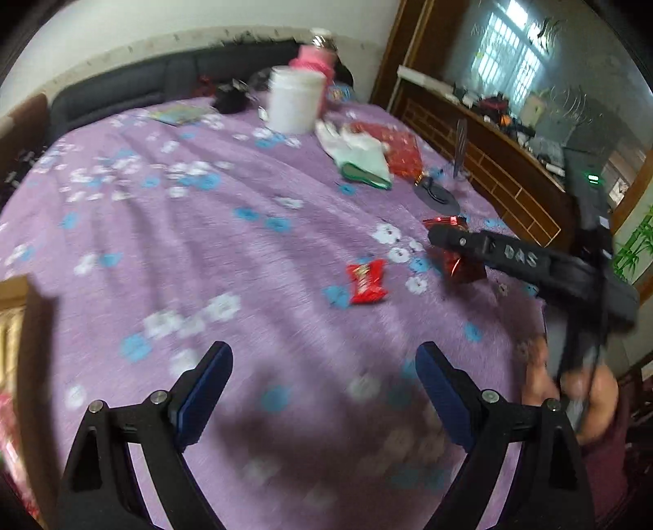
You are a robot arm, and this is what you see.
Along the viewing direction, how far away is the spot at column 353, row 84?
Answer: Close to 130.9 centimetres.
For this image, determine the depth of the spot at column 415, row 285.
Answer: It's about 20.9 centimetres away.
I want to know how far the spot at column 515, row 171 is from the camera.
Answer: Roughly 64.5 centimetres.
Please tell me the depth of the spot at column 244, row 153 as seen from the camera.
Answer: That's 27.8 centimetres.
